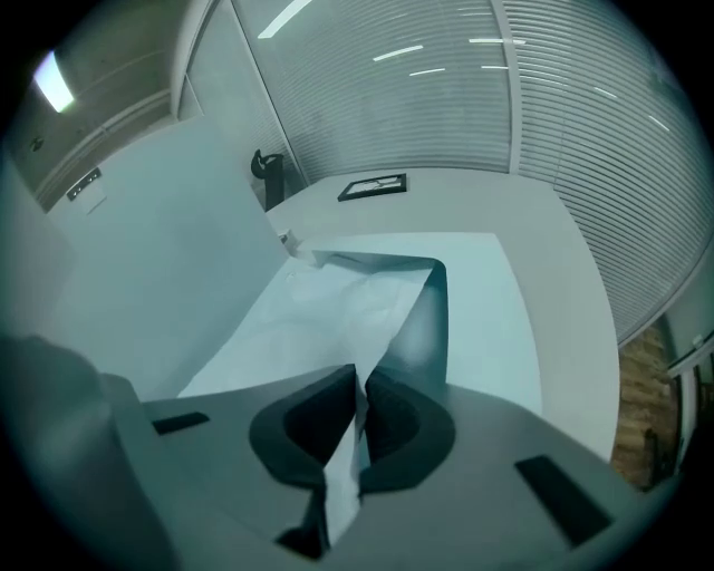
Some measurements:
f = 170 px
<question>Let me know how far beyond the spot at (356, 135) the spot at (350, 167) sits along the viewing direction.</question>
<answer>0.144 m.</answer>
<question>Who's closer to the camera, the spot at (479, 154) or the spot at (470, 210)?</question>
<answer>The spot at (470, 210).</answer>
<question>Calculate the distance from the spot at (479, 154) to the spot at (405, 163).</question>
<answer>0.286 m.</answer>
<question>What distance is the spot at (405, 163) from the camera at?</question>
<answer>0.592 m.</answer>
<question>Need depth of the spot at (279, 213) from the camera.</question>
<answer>0.596 m.</answer>
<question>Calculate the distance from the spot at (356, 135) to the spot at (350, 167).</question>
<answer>0.164 m.</answer>
